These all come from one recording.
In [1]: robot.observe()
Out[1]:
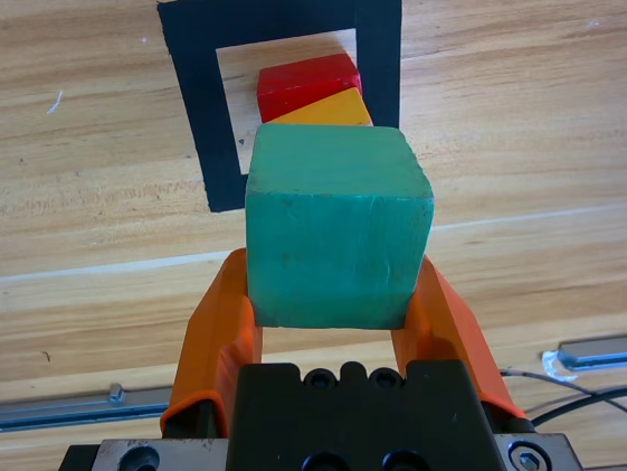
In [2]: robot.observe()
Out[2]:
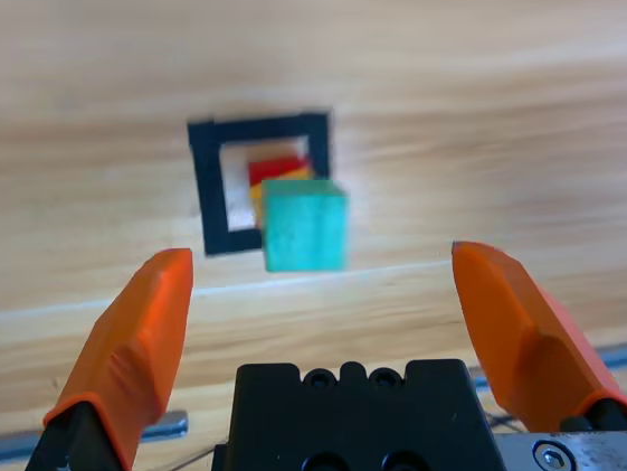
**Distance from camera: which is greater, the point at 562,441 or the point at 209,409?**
Probably the point at 209,409.

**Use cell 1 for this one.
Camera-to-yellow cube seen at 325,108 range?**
Estimated at 0.162 meters.

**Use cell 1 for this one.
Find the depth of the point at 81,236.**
The depth is 0.241 meters.

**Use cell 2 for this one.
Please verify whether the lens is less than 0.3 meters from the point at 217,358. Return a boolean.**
false

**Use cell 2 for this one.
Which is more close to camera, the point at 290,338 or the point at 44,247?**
The point at 44,247, it seems.

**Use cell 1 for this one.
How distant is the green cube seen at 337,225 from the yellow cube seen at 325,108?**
That's roughly 0.076 meters.

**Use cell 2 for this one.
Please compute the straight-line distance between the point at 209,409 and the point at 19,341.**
They're about 0.164 meters apart.

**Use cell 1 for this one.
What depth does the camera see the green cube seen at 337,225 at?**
Approximately 0.101 meters.

